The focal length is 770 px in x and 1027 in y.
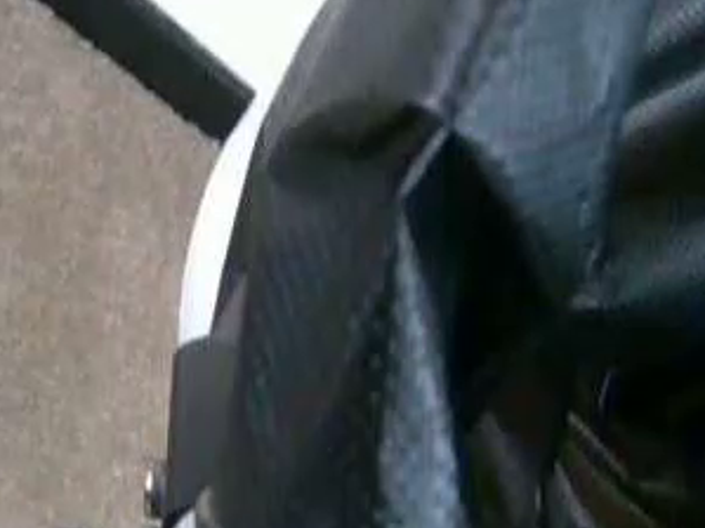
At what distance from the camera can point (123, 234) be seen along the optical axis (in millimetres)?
516

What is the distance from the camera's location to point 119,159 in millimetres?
527

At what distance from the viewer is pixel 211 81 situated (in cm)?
55.9

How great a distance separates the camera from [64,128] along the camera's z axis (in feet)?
1.630

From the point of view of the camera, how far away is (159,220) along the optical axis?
0.543 m

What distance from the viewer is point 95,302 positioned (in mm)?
485

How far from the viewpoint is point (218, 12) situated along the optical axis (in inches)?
20.46

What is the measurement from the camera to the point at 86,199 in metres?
0.498

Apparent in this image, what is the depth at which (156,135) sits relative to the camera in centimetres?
55.9
